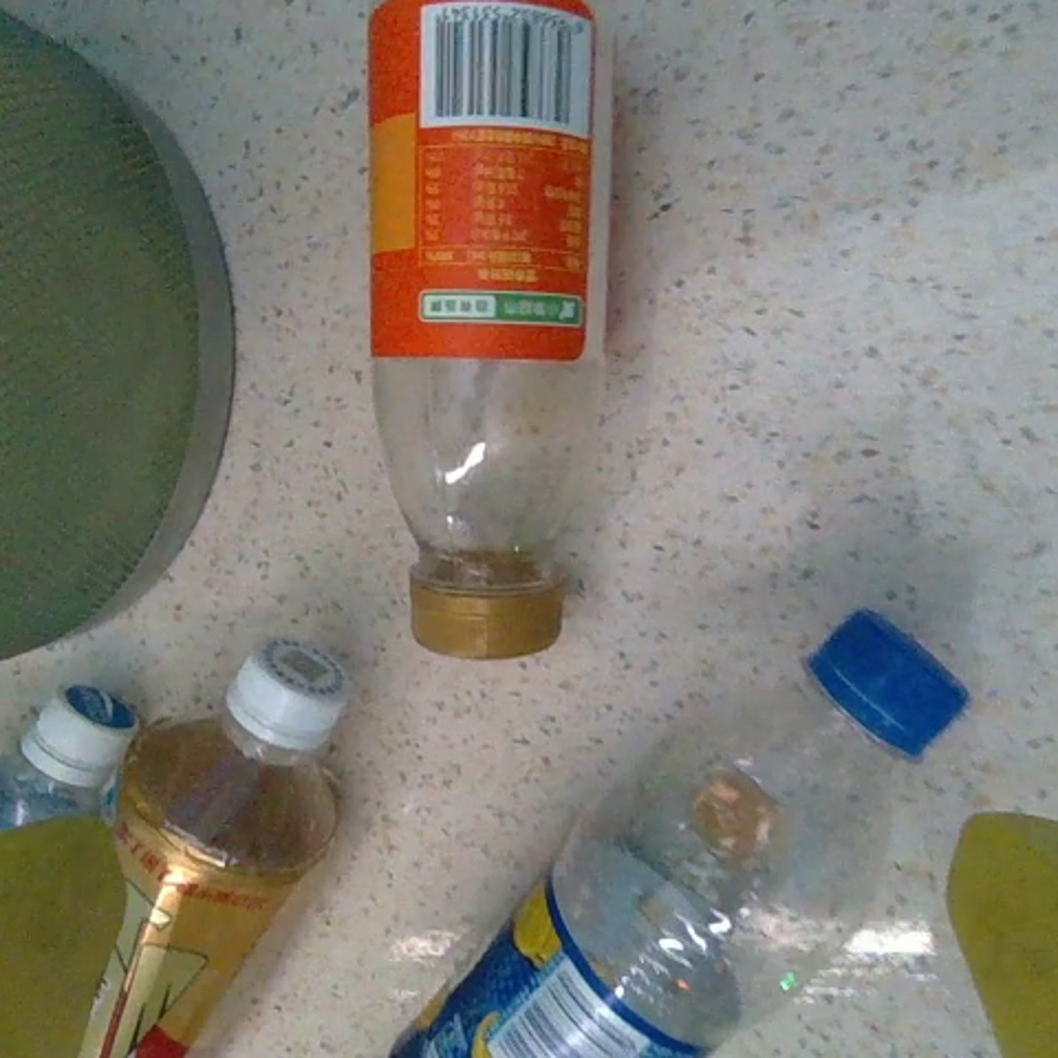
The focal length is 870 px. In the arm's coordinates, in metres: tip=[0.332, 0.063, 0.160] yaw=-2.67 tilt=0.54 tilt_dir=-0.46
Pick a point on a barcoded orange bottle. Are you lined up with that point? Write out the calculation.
Barcoded orange bottle: pixel (488, 93)
Going straight down, the gripper lands at: (713, 646)
Offset right in the image ≈ -0.037 m
Offset up in the image ≈ 0.124 m
Image right, in the arm's axes = (cos(yaw), sin(yaw)) = (cos(-2.67), sin(-2.67)) = (-0.891, -0.454)
Image up, in the arm's axes = (-sin(yaw), cos(yaw)) = (0.454, -0.891)
Move = offset right × image right + offset up × image up = -0.037 × (-0.891, -0.454) + 0.124 × (0.454, -0.891) = (0.089, -0.094) m
New position = tip + move = (0.332, 0.063) + (0.089, -0.094) = (0.421, -0.031) m
Length of the move = √(0.089² + (-0.094)²) = 0.129 m
Lined up (within 0.02 m)? 0.129 ≥ 0.02, so no
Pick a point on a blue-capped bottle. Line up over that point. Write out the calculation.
Blue-capped bottle: pixel (695, 898)
Going straight down, the gripper lands at: (713, 646)
Offset right in the image ≈ 0.000 m
Offset up in the image ≈ -0.052 m
Image right, in the arm's axes = (cos(yaw), sin(yaw)) = (cos(-2.67), sin(-2.67)) = (-0.891, -0.454)
Image up, in the arm's axes = (-sin(yaw), cos(yaw)) = (0.454, -0.891)
Move = offset right × image right + offset up × image up = 0.000 × (-0.891, -0.454) + (-0.052) × (0.454, -0.891) = (-0.024, 0.046) m
New position = tip + move = (0.332, 0.063) + (-0.024, 0.046) = (0.308, 0.109) m
Length of the move = √((-0.024)² + 0.046²) = 0.052 m
Lined up before the move (within 0.02 m)? 0.052 ≥ 0.02, so no
